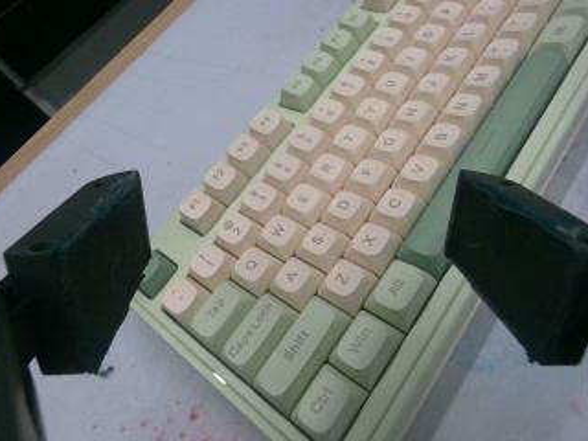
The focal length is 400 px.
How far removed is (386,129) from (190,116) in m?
0.180

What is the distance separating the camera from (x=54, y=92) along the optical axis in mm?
1445

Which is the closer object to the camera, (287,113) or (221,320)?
(221,320)

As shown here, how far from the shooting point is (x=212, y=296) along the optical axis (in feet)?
0.544

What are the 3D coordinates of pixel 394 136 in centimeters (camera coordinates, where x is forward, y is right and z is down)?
(18.1, 4.5, -3.8)

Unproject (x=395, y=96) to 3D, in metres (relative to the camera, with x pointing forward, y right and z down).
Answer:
(0.195, 0.049, -0.060)

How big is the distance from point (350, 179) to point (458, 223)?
0.082m

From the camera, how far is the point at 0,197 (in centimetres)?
34.9

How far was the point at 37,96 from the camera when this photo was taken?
1394 millimetres

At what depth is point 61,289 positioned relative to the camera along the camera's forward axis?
6.7cm

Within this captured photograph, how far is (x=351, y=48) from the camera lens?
22.4 centimetres

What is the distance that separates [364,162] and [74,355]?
0.456 ft

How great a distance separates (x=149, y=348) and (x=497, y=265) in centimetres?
17.4

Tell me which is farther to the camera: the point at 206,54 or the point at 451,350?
the point at 206,54

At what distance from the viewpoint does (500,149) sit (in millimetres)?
161

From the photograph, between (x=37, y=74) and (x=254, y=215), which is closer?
(x=254, y=215)

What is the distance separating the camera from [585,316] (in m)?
0.073
